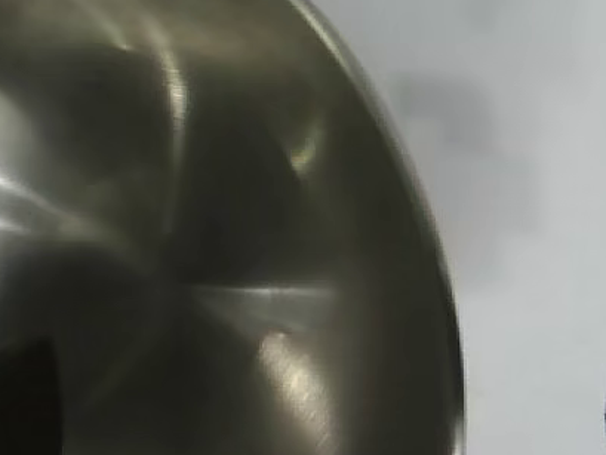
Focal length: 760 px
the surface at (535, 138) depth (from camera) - 20 centimetres
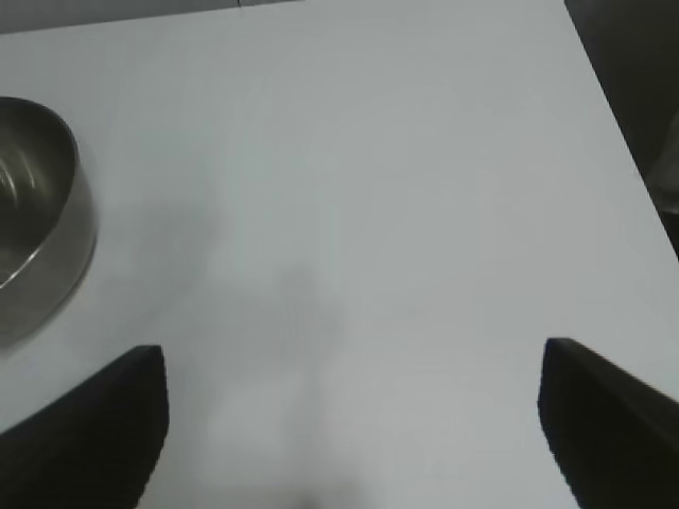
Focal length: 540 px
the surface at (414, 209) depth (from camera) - 40 centimetres
